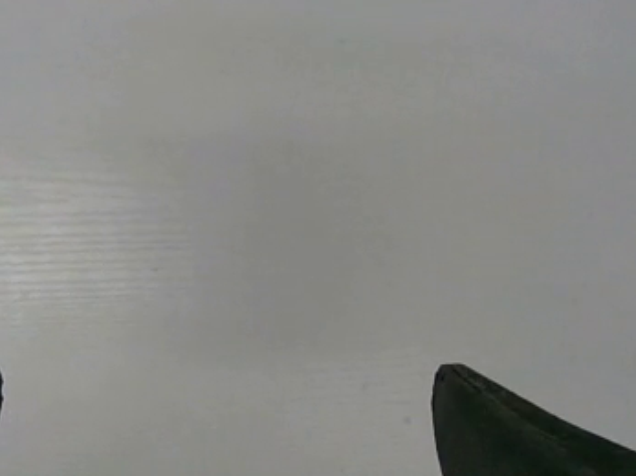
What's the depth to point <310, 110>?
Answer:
Approximately 0.369 meters
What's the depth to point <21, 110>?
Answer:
Approximately 0.329 meters
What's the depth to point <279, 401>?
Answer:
Approximately 0.322 meters
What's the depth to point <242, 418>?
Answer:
Approximately 0.316 meters
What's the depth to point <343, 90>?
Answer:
Approximately 0.377 meters
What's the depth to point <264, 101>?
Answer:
Approximately 0.364 meters
